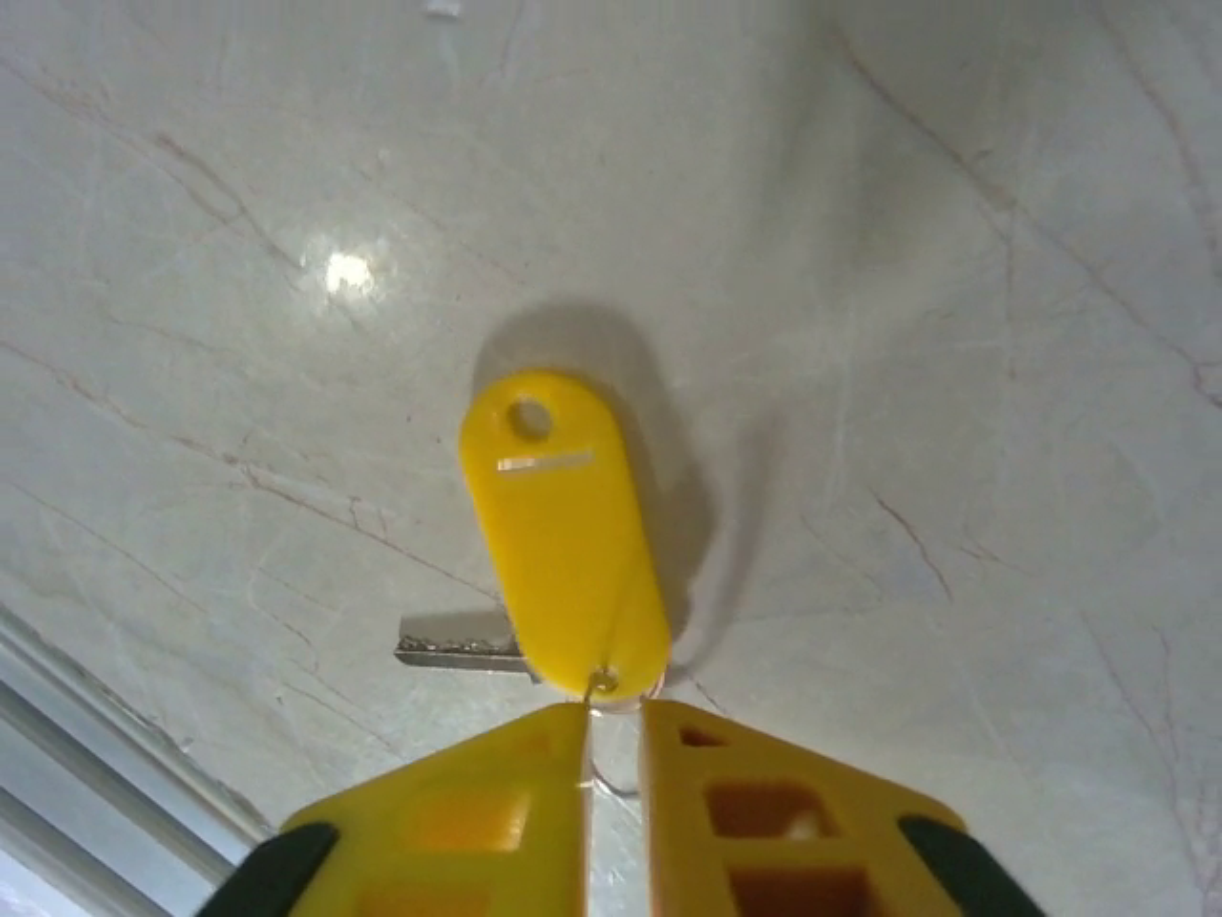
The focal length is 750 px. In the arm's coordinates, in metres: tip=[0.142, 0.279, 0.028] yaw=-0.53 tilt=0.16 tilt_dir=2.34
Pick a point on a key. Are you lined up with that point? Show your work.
Key: at (564, 545)
Spot straight below the gripper: (626, 679)
Gap right in the picture: about -0.009 m
Gap up in the picture: about 0.020 m
Picture right, in the arm's axes = (cos(yaw), sin(yaw)) = (cos(-0.53), sin(-0.53)) = (0.863, -0.506)
Picture up, in the arm's axes = (-sin(yaw), cos(yaw)) = (0.506, 0.863)
Move = gap right * picture right + gap up * picture up = -0.009 * (0.863, -0.506) + 0.020 * (0.506, 0.863) = (0.002, 0.022) m
Target = tip + move = (0.142, 0.279) + (0.002, 0.022) = (0.144, 0.301) m
Distance to move = sqrt(0.002^2 + 0.022^2) = 0.022 m
Lined up (within 0.02 m)? 0.022 >= 0.02, so no
